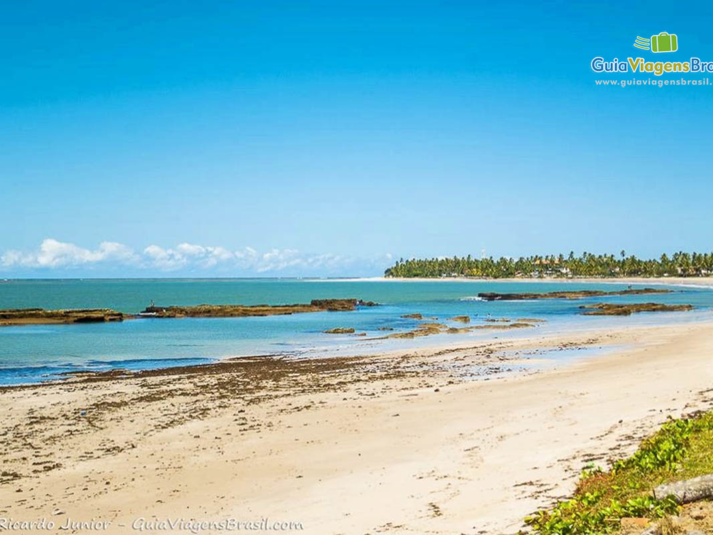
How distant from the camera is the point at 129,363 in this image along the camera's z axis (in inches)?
1363

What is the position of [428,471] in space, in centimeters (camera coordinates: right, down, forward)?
(135, 384, 1164)

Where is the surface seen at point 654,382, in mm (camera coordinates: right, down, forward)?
(8951, 3469, 18358)

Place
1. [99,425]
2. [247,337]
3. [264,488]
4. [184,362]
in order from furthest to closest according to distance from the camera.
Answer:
[247,337]
[184,362]
[99,425]
[264,488]

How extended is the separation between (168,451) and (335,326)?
4538 cm

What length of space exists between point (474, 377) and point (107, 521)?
16.2 meters

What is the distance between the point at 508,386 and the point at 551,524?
14.2 meters

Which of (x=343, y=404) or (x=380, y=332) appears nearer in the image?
(x=343, y=404)

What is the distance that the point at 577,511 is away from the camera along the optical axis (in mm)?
7696

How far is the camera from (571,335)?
4119 centimetres

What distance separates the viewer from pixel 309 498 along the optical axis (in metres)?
10.8

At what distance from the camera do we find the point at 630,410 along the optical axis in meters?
14.5

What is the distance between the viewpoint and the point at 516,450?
12.2m

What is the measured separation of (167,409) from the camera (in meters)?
19.9

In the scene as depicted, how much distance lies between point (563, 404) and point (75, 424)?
13827mm

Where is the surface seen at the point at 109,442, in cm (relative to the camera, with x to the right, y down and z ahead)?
(-622, 440, 1578)

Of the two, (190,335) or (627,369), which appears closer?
(627,369)

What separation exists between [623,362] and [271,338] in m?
29.1

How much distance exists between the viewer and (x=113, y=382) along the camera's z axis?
2656 cm

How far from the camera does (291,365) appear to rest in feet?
101

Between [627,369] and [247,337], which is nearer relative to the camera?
[627,369]

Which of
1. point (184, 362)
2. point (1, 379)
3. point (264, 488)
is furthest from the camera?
point (184, 362)

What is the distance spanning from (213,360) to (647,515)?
3043cm
